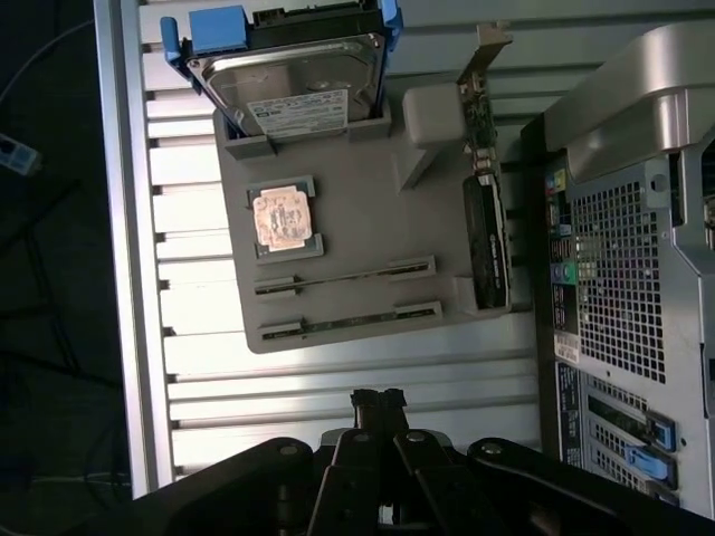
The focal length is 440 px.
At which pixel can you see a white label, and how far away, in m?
(296, 101), 0.272 m

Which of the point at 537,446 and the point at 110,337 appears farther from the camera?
the point at 110,337

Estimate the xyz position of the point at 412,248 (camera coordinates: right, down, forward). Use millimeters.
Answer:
(46, -21, 362)

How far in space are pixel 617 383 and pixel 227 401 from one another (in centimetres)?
29.4

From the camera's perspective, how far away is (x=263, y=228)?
1.140ft

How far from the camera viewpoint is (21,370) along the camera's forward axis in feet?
3.831

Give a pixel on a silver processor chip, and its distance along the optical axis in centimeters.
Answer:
(283, 218), 34.8 centimeters

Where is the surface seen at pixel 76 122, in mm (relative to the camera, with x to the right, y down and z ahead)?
(-762, -412, 1185)

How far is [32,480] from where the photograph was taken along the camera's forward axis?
3.915 ft

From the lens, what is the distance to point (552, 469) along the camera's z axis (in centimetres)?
9.3

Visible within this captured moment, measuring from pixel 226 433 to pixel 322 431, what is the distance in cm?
8.2

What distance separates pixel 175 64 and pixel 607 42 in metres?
0.350

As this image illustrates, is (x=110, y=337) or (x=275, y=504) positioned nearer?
(x=275, y=504)

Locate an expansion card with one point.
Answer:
(486,223)

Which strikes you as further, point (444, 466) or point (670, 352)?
point (670, 352)

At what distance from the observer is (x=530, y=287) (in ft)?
1.209

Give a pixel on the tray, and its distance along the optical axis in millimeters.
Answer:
[368,201], 362 millimeters

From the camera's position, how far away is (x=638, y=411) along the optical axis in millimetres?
277

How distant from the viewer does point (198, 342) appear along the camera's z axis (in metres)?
0.372

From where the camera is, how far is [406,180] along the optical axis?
32.8 cm

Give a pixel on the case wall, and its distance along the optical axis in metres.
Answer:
(625, 223), 0.258 metres

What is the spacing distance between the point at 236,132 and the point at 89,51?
1.183 metres
